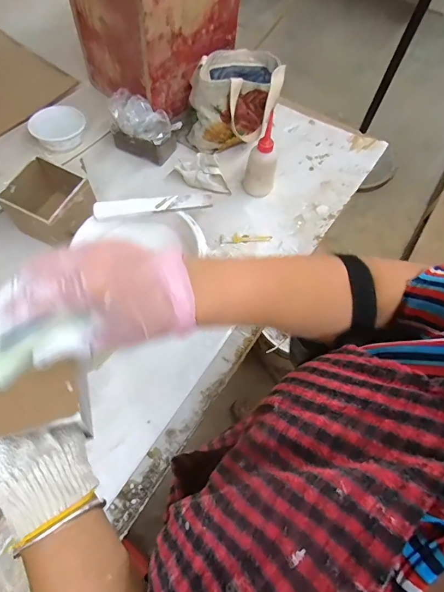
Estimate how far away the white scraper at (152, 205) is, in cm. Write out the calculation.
Edge pixels: (93, 211), (211, 198)
Physical size ≈ 20.5 cm
Size in pixels = √((211 − 93)² + (211 − 198)²) = 119 px
Focal length ≈ 360 px
Distance from the camera = focal length × physical size / size in pixels = 360 × 20.5 / 119 = 62.0 cm
